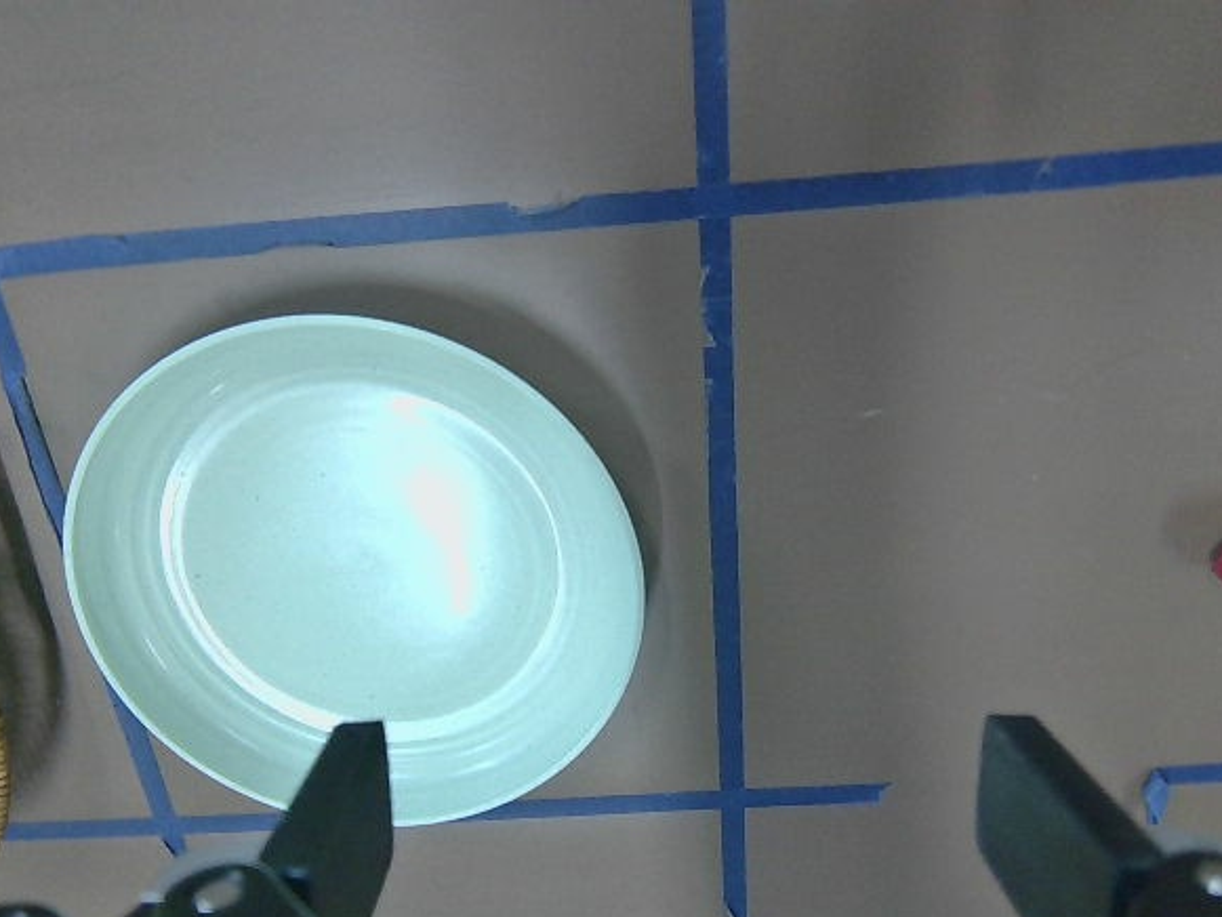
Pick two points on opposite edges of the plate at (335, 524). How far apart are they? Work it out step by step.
Actual size: about 19.5 cm
Edges: (66, 526), (643, 607)
Apparent size = sqrt((643 - 66)^2 + (607 - 526)^2) = 583 px
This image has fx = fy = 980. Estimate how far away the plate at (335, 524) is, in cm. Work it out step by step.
Distance = focal length * actual size / apparent size = 980 * 19.5 / 583 = 32.8 cm
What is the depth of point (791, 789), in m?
0.397
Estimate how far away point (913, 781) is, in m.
0.394
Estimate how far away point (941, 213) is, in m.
0.301
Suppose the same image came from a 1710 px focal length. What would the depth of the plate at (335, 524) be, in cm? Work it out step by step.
Distance = focal length * actual size / apparent size = 1710 * 19.5 / 583 = 57.2 cm
